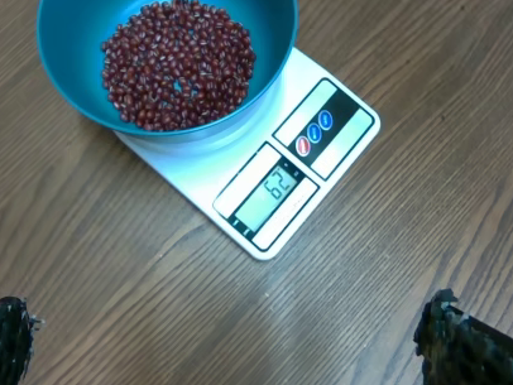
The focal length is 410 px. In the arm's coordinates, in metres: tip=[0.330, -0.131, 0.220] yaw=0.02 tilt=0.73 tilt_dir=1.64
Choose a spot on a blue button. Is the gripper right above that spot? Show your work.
Blue button: pixel (313, 131)
Spot straight below the gripper: (241, 301)
Offset right in the picture ~ 0.057 m
Offset up in the picture ~ 0.129 m
Picture right, in the arm's axes = (cos(yaw), sin(yaw)) = (cos(0.02), sin(0.02)) = (1.000, 0.020)
Picture up, in the arm's axes = (-sin(yaw), cos(yaw)) = (-0.020, 1.000)
Move = offset right * picture right + offset up * picture up = 0.057 * (1.000, 0.020) + 0.129 * (-0.020, 1.000) = (0.054, 0.130) m
Target = tip + move = (0.330, -0.131) + (0.054, 0.130) = (0.384, -0.001) m
Length of the move = sqrt(0.054**2 + 0.130**2) = 0.141 m
Lined up (within 0.02 m)? 0.141 >= 0.02, so no
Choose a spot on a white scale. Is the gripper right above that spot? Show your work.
White scale: pixel (258, 173)
Spot straight below the gripper: (241, 301)
Offset right in the picture ~ 0.013 m
Offset up in the picture ~ 0.095 m
Picture right, in the arm's axes = (cos(yaw), sin(yaw)) = (cos(0.02), sin(0.02)) = (1.000, 0.020)
Picture up, in the arm's axes = (-sin(yaw), cos(yaw)) = (-0.020, 1.000)
Move = offset right * picture right + offset up * picture up = 0.013 * (1.000, 0.020) + 0.095 * (-0.020, 1.000) = (0.011, 0.095) m
Target = tip + move = (0.330, -0.131) + (0.011, 0.095) = (0.341, -0.036) m
Length of the move = sqrt(0.011**2 + 0.095**2) = 0.096 m
Lined up (within 0.02 m)? 0.096 >= 0.02, so no
